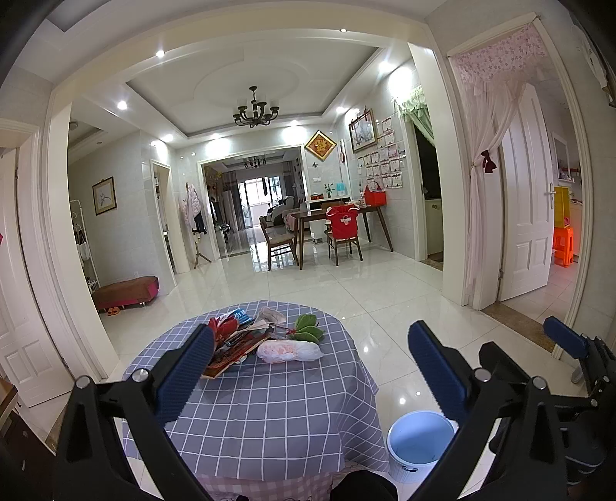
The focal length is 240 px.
**Question:** Which one is more distant from the lens: point (x=191, y=185) or point (x=396, y=332)?
**Answer:** point (x=191, y=185)

**Question:** what depth is point (x=163, y=133) at
**Answer:** 3.32 m

**Question:** Estimate the camera's range to point (x=240, y=147).
**Answer:** 4.67 m

